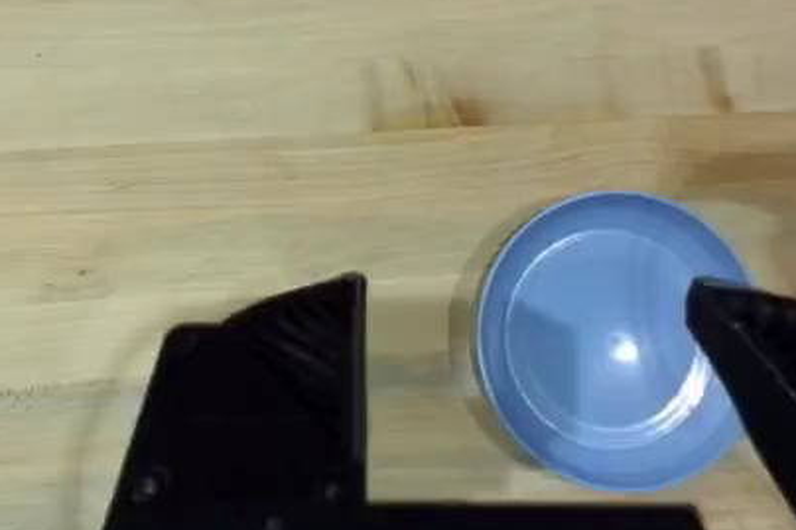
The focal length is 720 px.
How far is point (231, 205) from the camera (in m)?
0.436
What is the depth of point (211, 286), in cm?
42.9
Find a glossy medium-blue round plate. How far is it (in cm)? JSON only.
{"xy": [605, 395], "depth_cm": 43.9}
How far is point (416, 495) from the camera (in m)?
0.428
